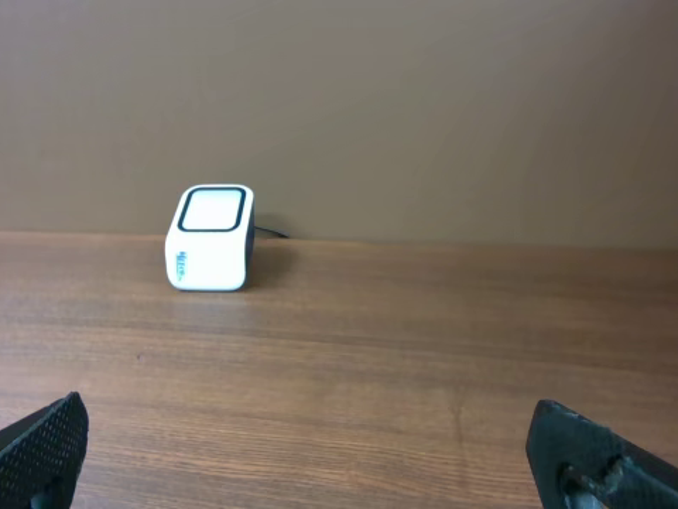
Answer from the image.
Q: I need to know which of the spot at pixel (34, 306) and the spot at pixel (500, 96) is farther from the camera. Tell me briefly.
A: I think the spot at pixel (500, 96).
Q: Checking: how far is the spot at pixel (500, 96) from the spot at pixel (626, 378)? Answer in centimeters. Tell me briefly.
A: The distance is about 33.1 cm.
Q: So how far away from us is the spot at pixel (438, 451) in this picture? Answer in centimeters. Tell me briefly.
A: 31.9 cm, roughly.
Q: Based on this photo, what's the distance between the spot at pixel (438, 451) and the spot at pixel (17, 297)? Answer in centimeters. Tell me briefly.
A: Approximately 47.0 cm.
